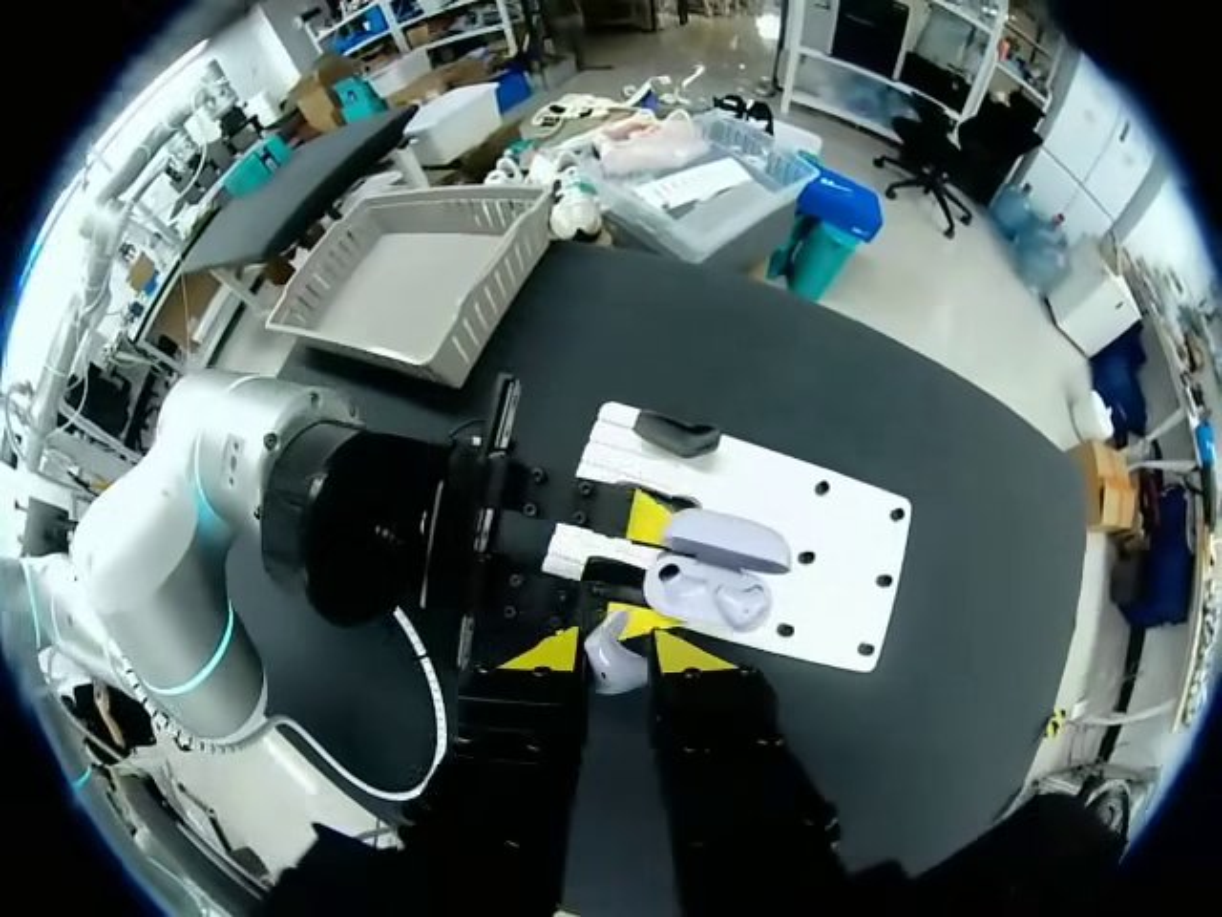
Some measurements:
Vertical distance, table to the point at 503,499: 0.173 meters.
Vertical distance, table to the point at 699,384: 0.000 meters.
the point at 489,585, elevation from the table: 0.162 meters.
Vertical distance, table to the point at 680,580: 0.175 meters.
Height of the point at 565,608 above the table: 0.162 meters.
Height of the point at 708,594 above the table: 0.174 meters.
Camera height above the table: 0.323 meters.
